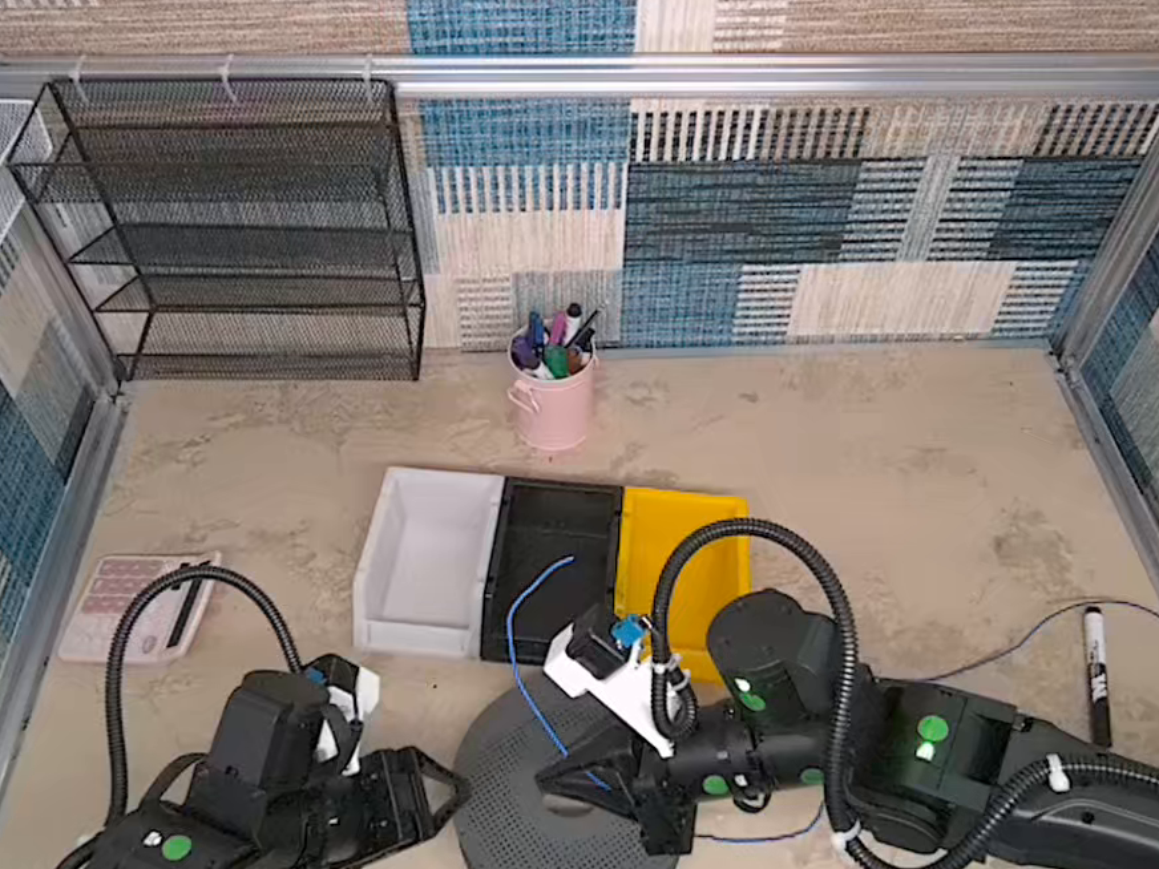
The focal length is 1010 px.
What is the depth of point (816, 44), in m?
0.99
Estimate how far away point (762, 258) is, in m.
1.19
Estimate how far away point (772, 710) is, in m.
0.55
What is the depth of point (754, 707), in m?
0.55
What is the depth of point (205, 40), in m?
0.96
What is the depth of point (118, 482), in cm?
112.4
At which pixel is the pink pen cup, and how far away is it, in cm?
(558, 415), 110.4 cm
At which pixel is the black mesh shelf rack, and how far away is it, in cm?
(221, 229), 112.8 cm
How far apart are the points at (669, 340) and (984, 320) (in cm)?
39.4
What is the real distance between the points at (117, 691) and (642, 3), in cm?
74.3
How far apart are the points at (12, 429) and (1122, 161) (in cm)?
122.2
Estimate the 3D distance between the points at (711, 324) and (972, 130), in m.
0.36
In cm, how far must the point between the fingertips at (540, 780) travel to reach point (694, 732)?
12.2
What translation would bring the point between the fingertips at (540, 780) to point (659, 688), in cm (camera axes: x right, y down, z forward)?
7.1, -7.8, -7.5
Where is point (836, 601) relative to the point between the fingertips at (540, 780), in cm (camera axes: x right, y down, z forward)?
16.0, -13.7, -12.9
